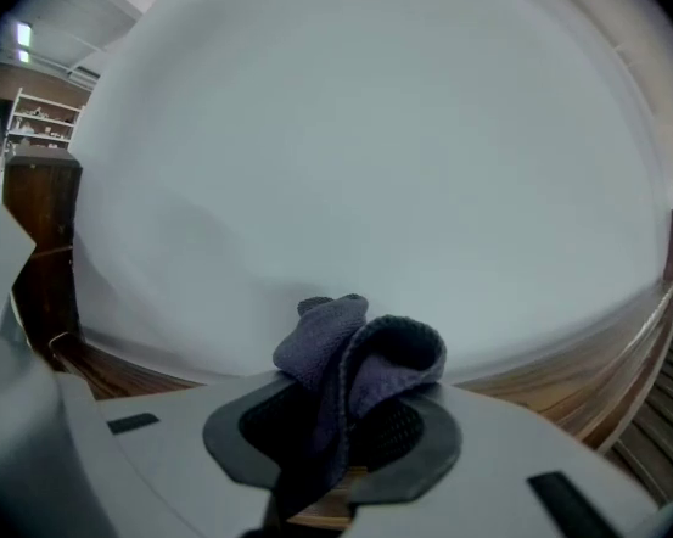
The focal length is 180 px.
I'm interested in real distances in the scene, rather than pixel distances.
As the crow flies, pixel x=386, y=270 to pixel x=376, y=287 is 1.5 centimeters.
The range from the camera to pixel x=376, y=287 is 13.8 centimeters.
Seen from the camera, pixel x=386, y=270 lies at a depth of 13.5 centimeters.
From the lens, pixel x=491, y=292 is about 13.4 centimeters away.
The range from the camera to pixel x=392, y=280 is 13.7 centimeters.
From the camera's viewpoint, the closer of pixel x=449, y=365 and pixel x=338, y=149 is pixel x=338, y=149.
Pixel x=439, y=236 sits 12.8 centimeters from the camera.
